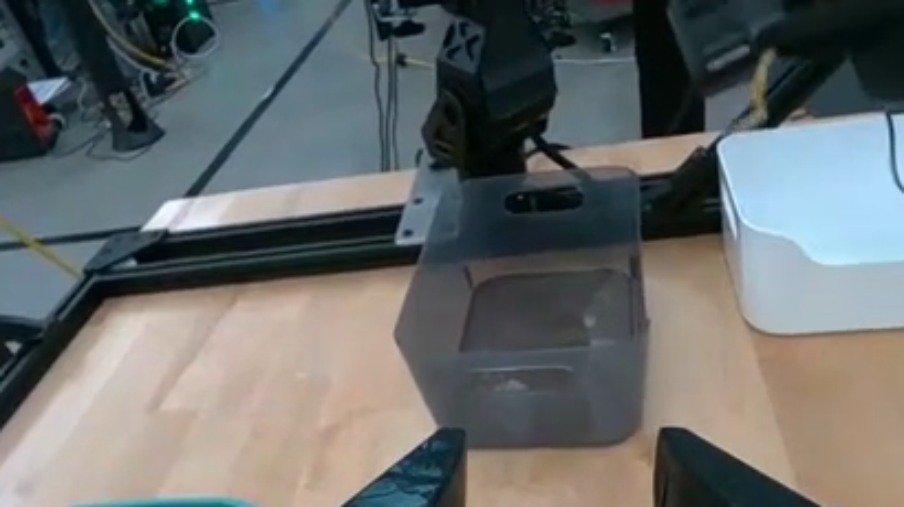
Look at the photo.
### Across the image, toward the translucent grey plastic bin @ (521, 325), which way does the white rectangular plastic bin @ (849, 263) need to go? Left or right?
left

### Would a 0.25 m advance of the gripper push its fingertips past the spot where they're even with the translucent grey plastic bin @ (521, 325)? Write 1 for yes and 0 for no.
0

